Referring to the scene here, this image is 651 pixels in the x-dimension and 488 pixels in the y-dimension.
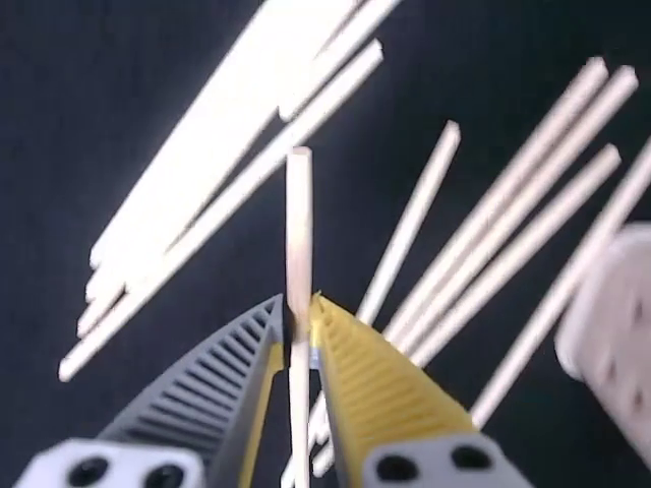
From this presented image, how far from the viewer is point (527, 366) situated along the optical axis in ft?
0.67

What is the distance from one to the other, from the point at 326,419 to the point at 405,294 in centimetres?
7.2

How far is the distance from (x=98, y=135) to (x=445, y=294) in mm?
145

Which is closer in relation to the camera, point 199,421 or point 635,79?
point 199,421

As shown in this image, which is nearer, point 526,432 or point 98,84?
point 98,84

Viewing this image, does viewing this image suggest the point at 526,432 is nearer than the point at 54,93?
No

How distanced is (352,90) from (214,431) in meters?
0.12

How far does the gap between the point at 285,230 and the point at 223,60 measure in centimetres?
6.4

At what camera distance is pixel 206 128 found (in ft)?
0.54

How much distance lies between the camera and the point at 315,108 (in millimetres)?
162

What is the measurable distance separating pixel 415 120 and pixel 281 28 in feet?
0.18

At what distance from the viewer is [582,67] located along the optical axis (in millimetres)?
156

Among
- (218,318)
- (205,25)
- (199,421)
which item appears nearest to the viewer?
(199,421)

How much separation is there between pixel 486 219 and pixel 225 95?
10.6 cm

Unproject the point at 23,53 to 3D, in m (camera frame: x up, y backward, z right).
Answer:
(0.063, -0.156, -0.098)

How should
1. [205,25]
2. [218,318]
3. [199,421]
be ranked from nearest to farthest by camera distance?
[199,421] < [205,25] < [218,318]

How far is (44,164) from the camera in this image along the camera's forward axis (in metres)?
0.17

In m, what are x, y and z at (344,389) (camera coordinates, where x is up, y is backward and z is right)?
(-0.032, -0.097, 0.006)

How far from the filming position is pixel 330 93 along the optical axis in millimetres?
159

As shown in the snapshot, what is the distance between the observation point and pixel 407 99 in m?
0.16

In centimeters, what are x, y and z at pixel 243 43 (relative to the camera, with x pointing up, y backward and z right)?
(6.5, -15.4, -2.4)

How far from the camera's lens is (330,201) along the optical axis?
17.5cm

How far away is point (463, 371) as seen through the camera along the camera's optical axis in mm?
206
